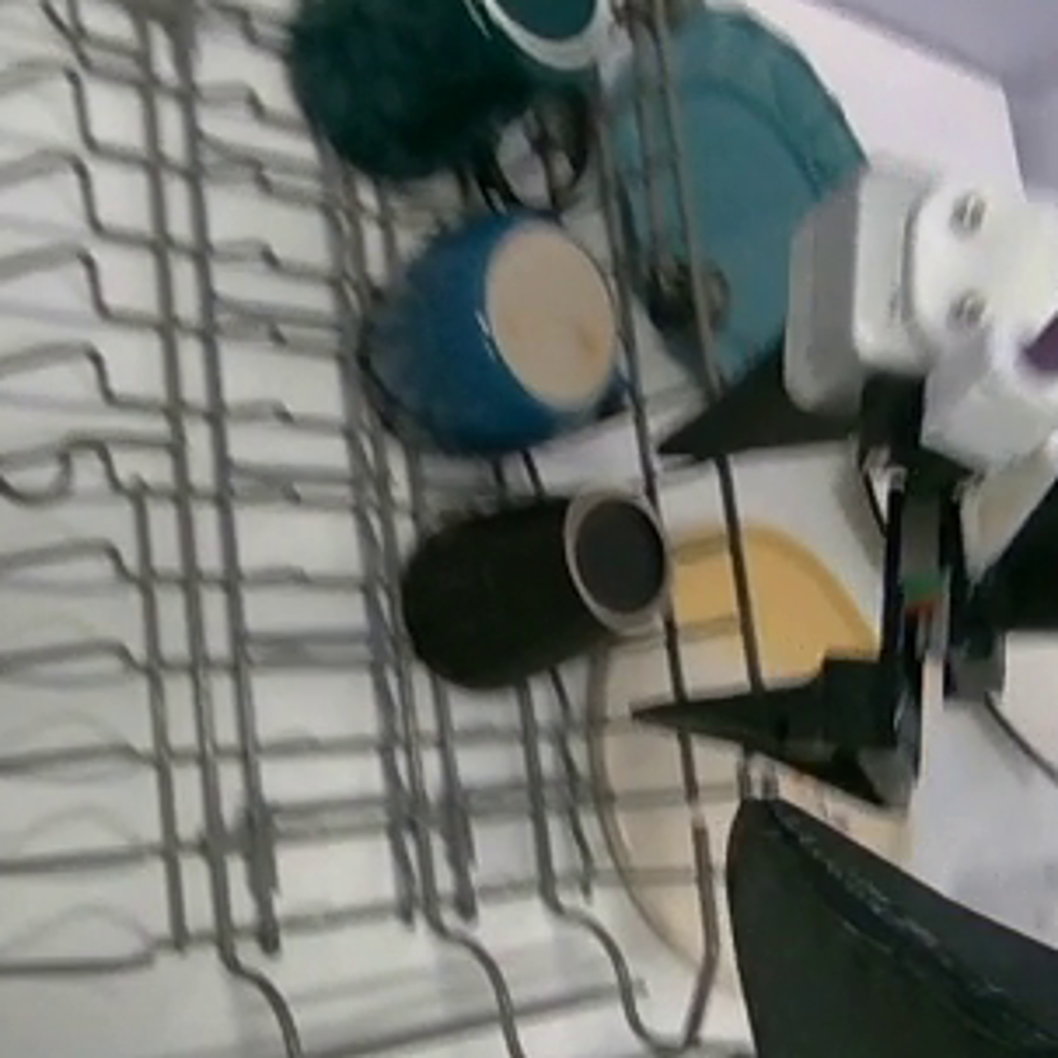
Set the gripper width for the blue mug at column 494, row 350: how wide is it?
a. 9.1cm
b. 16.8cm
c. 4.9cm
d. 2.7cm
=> a.
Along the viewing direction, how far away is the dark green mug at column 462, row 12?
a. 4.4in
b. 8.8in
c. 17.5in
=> c.
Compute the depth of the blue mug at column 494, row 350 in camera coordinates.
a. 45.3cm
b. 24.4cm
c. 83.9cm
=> a.
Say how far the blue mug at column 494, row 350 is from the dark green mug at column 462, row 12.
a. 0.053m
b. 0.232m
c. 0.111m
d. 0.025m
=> c.
